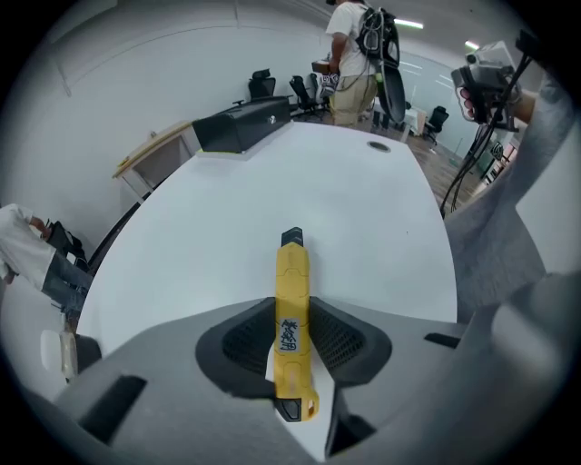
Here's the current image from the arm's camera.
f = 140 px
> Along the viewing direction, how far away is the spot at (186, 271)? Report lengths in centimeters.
13.7 cm
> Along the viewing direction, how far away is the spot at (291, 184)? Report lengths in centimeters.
20.8 cm
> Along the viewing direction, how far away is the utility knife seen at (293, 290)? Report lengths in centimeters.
9.6 cm
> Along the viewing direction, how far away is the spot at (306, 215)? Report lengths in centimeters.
17.3 cm
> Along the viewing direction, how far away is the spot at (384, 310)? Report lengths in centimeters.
10.6 cm
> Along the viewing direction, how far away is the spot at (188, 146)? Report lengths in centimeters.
167.2 cm
